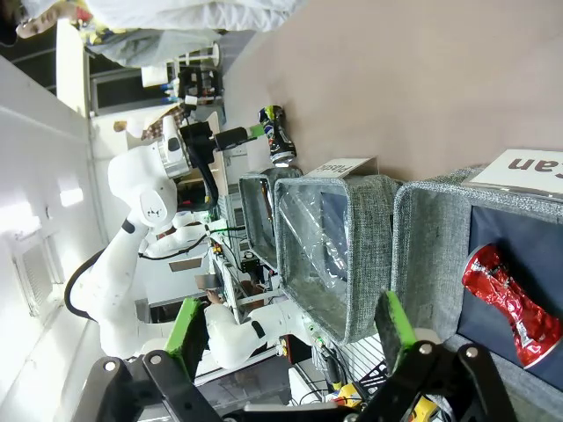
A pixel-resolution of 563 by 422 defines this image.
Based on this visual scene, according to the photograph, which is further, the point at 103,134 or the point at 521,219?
the point at 103,134

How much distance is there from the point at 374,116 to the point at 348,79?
0.082m

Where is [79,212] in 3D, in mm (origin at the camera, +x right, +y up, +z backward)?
(-2885, 59, -3909)

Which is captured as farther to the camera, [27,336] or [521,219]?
[27,336]

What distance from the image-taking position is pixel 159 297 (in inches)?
208.50

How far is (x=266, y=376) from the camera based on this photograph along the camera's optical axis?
138.73 inches

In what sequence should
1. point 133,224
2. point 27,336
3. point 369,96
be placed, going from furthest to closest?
1. point 27,336
2. point 133,224
3. point 369,96

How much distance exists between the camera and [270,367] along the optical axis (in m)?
3.602

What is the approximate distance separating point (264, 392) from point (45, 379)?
2.440 m

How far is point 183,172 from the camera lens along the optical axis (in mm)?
641

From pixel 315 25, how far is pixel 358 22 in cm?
13.2

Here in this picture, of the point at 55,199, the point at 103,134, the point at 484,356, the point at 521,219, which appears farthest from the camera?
the point at 103,134

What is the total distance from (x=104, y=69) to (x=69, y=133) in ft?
6.097

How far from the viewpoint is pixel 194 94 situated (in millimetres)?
4394

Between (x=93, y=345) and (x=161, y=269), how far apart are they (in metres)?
2.269

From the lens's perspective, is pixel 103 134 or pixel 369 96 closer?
pixel 369 96

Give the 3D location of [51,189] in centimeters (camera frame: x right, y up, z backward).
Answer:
(-270.2, 31.6, -303.9)

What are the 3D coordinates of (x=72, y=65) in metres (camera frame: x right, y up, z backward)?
(-3.814, 2.748, -4.442)

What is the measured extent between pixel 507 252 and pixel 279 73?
2.003 ft

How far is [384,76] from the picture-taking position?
38.0 cm

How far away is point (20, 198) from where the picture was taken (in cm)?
223.1

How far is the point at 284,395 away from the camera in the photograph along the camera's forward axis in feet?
10.747

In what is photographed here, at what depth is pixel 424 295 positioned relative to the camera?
1.135 feet
